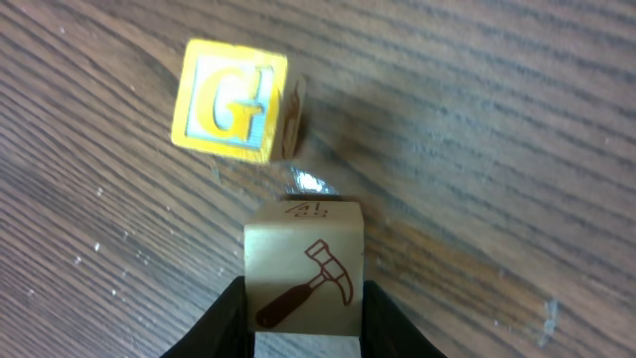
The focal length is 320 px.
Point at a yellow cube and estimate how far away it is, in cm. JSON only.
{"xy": [239, 105], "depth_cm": 8.7}
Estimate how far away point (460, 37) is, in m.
0.11
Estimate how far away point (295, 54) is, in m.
0.12
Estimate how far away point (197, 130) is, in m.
0.09
